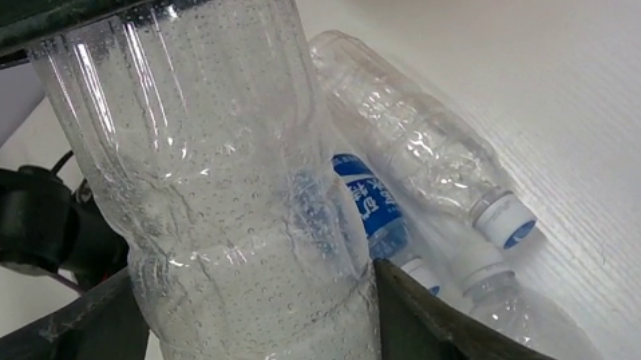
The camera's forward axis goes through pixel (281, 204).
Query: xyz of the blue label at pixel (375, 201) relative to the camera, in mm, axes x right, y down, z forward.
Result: (61, -2, 342)
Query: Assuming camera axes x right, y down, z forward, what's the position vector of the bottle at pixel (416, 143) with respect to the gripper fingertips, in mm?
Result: (99, -61, 217)
